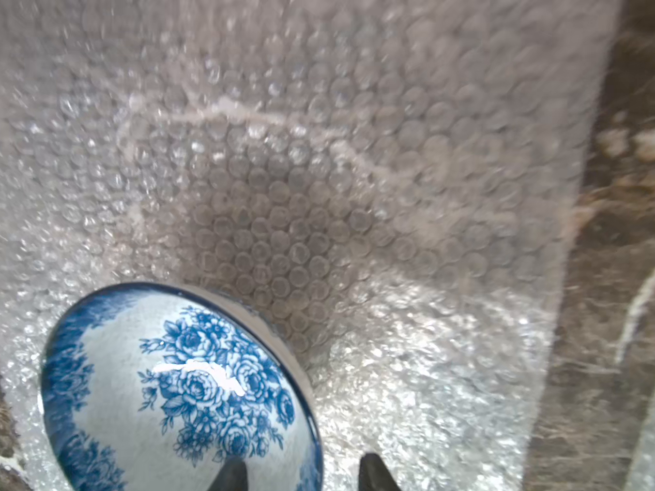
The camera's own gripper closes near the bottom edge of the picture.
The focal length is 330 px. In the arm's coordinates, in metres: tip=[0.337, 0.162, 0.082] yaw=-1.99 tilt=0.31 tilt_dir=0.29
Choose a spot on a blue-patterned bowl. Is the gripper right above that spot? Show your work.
Blue-patterned bowl: at (176, 385)
Where the gripper would land: (334, 361)
Offset right in the image ≈ -0.079 m
Offset up in the image ≈ -0.013 m
Image right, in the arm's axes = (cos(yaw), sin(yaw)) = (cos(-1.99), sin(-1.99)) = (-0.407, -0.913)
Image up, in the arm's axes = (-sin(yaw), cos(yaw)) = (0.913, -0.407)
Move = offset right × image right + offset up × image up = -0.079 × (-0.407, -0.913) + (-0.013) × (0.913, -0.407) = (0.020, 0.077) m
New position = tip + move = (0.337, 0.162) + (0.020, 0.077) = (0.357, 0.239) m
Length of the move = √(0.020² + 0.077²) = 0.080 m
Lined up (within 0.02 m)? 0.080 ≥ 0.02, so no
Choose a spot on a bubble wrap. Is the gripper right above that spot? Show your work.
Bubble wrap: at (327, 160)
Where the gripper would land: (334, 361)
Offset right in the image ≈ -0.005 m
Offset up in the image ≈ 0.090 m
Image right, in the arm's axes = (cos(yaw), sin(yaw)) = (cos(-1.99), sin(-1.99)) = (-0.407, -0.913)
Image up, in the arm's axes = (-sin(yaw), cos(yaw)) = (0.913, -0.407)
Move = offset right × image right + offset up × image up = -0.005 × (-0.407, -0.913) + 0.090 × (0.913, -0.407) = (0.084, -0.032) m
New position = tip + move = (0.337, 0.162) + (0.084, -0.032) = (0.421, 0.130) m
Length of the move = √(0.084² + (-0.032)²) = 0.090 m
Lined up (within 0.02 m)? 0.090 ≥ 0.02, so no
